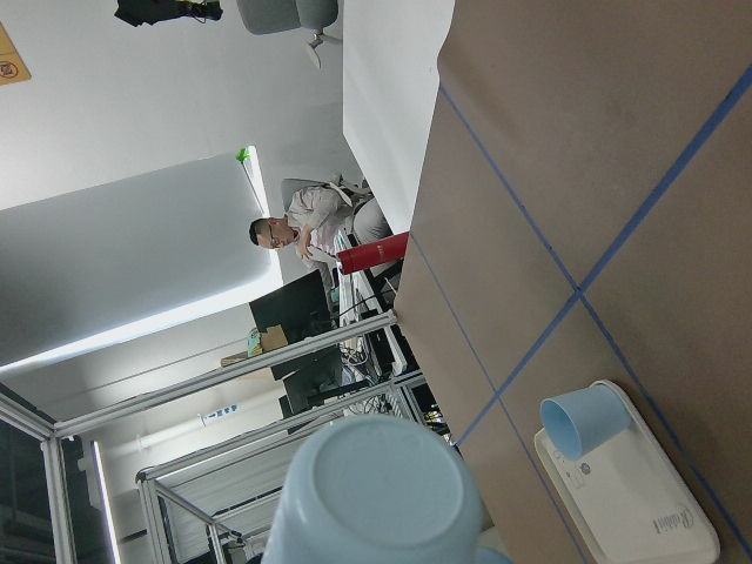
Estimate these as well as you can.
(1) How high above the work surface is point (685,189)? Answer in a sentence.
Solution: Its height is 0.0cm.
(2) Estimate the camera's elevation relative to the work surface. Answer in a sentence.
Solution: The camera is at 39.0cm.
